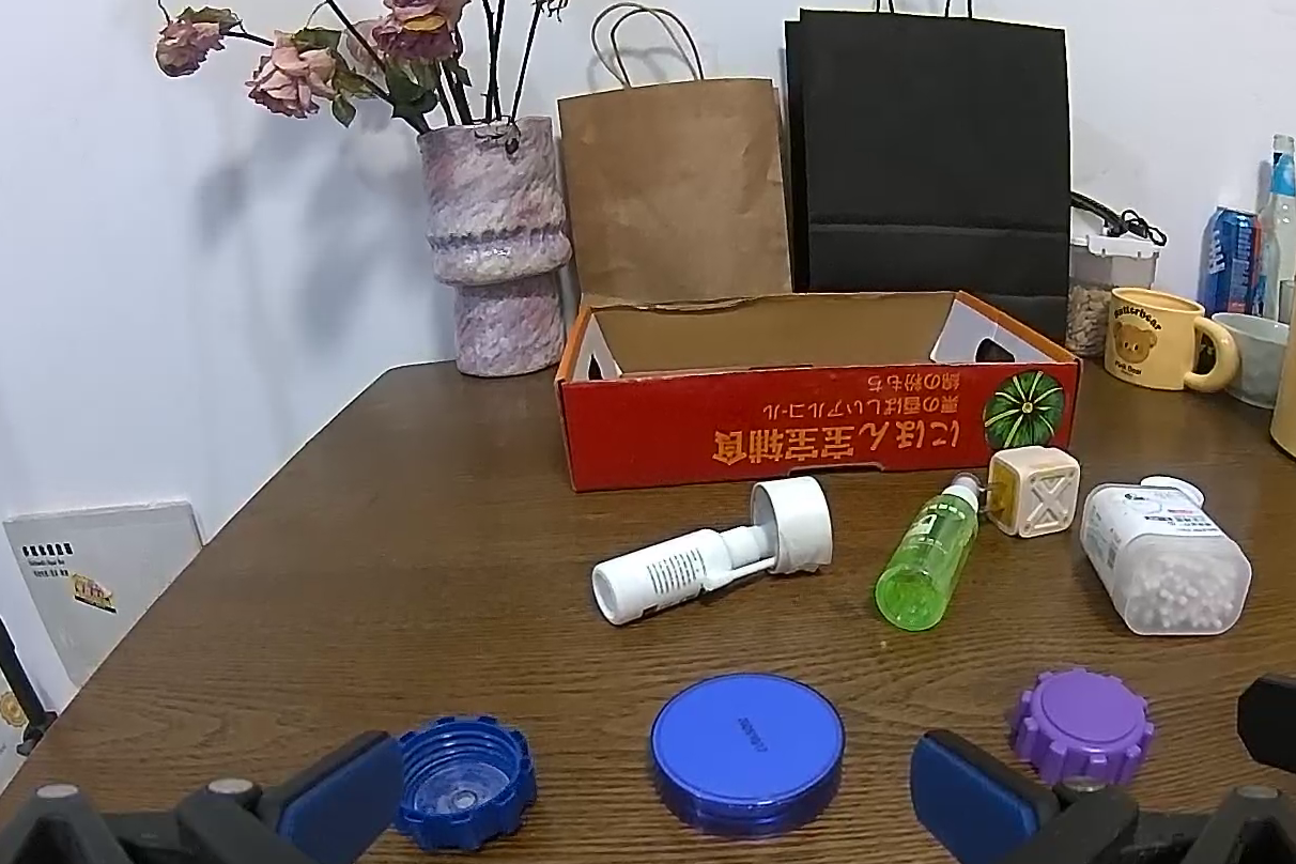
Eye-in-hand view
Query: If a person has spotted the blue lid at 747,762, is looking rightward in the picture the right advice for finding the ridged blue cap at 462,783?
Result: no
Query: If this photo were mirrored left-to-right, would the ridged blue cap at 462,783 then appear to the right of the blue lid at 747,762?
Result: yes
